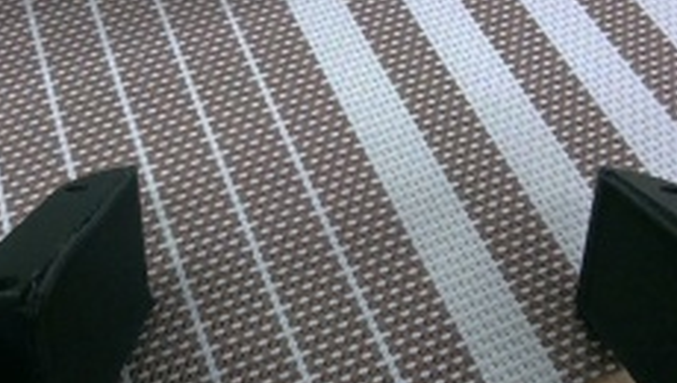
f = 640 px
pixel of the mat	[310, 101]
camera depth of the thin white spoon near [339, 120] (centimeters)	Not in this picture.
